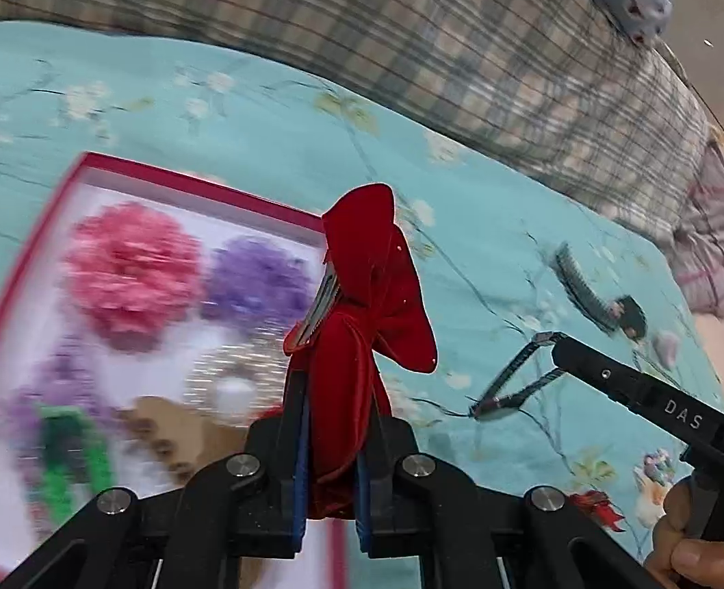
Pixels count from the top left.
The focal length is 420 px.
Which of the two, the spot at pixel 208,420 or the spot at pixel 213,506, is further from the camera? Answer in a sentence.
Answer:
In terms of distance to the camera, between the spot at pixel 208,420 and the spot at pixel 213,506 the larger belongs to the spot at pixel 208,420.
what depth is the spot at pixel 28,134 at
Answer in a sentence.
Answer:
The camera sees the spot at pixel 28,134 at a depth of 25 cm.
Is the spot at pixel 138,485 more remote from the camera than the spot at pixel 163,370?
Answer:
no
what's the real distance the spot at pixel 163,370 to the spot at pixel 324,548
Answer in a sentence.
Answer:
The direct distance between the spot at pixel 163,370 and the spot at pixel 324,548 works out to 14 cm.
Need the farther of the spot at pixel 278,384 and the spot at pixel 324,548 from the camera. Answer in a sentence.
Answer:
In this photo, of the spot at pixel 278,384 and the spot at pixel 324,548, the more distant one is the spot at pixel 278,384.
